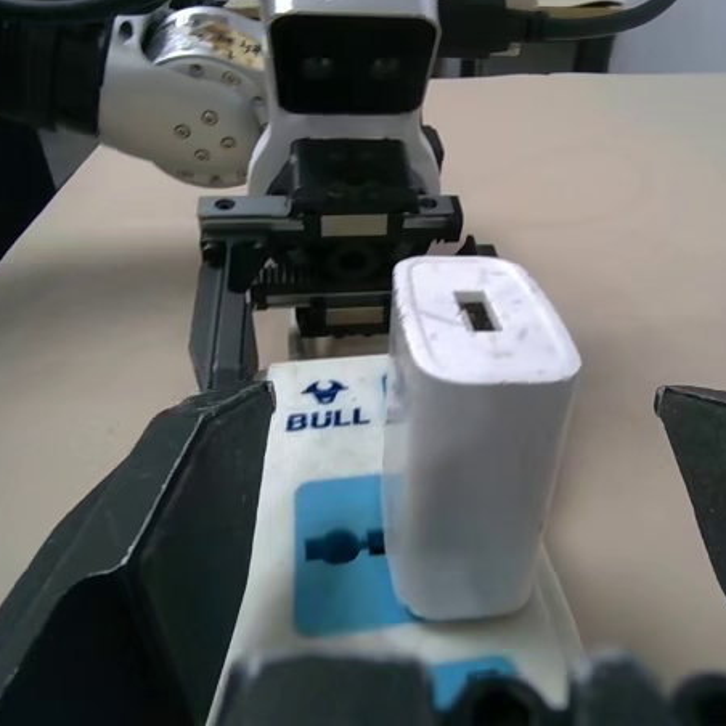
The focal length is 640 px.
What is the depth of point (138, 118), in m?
0.24
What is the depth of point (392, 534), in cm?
10.9
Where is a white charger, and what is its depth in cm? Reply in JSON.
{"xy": [477, 439], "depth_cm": 9.1}
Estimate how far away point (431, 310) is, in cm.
10.2
